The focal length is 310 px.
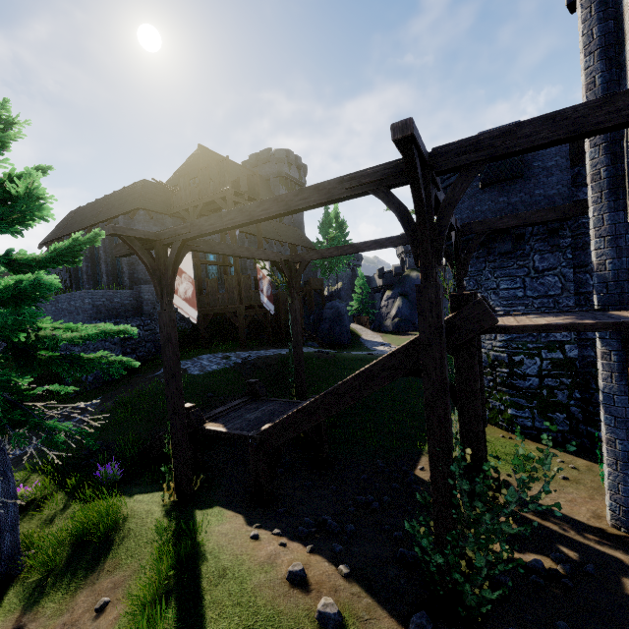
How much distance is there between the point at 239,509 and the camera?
7582mm

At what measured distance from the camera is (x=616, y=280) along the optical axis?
669cm

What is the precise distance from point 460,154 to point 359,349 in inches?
1354

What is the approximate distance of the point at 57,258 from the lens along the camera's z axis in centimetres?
675

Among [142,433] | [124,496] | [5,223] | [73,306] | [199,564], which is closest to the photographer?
[199,564]

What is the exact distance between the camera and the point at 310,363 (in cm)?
2142

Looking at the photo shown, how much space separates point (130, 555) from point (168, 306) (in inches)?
201

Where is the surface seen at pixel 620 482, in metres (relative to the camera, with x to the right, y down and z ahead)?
(6.73, 3.68, 6.91)

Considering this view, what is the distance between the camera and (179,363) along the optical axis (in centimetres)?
773

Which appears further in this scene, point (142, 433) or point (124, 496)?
point (142, 433)

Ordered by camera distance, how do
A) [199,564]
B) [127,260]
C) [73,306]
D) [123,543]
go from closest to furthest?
[199,564] → [123,543] → [73,306] → [127,260]

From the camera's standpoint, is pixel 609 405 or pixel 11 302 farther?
pixel 609 405

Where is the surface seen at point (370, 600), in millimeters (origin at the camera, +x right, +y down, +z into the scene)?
(856, 4401, 4848)

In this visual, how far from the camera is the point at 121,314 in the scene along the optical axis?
68.5ft

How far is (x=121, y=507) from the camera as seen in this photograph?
283 inches

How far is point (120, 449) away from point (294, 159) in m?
45.9

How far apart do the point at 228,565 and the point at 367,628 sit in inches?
94.9

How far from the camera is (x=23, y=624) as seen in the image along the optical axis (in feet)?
17.8

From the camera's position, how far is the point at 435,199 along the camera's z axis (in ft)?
18.8

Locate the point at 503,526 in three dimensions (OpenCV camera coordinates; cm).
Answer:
(261, 293, 434)

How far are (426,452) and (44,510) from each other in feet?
38.6

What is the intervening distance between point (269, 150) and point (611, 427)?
48.3 meters
